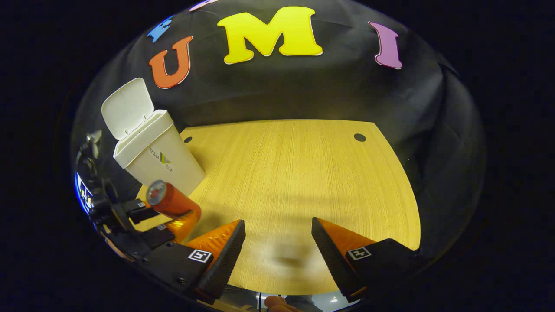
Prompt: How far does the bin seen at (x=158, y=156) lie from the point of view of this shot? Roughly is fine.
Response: Roughly 26 centimeters

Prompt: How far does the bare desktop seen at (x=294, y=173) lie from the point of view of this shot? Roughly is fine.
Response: Roughly 42 centimeters

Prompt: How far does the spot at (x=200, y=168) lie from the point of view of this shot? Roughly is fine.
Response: Roughly 43 centimeters

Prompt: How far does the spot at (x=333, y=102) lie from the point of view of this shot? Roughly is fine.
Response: Roughly 52 centimeters

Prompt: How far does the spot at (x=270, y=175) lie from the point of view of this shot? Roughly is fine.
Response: Roughly 42 centimeters

